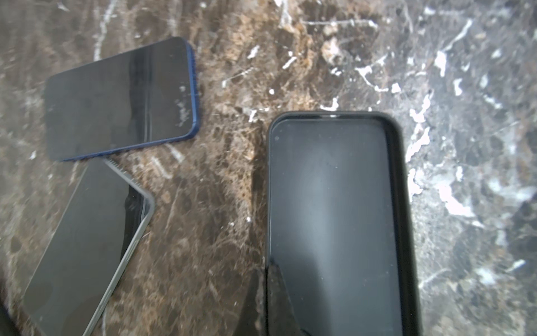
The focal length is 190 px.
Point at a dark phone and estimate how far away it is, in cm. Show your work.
Pixel: (340, 246)
Edges: (268, 227), (409, 221)
Size in pixels = sqrt((409 - 268)^2 + (227 - 221)^2) = 141 px
Real size ≈ 7.9 cm
Distance = focal length * real size / size in pixels = 190 * 7.9 / 141 = 10.6 cm
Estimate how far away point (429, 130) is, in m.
0.106
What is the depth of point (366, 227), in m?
0.108
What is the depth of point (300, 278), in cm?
11.1
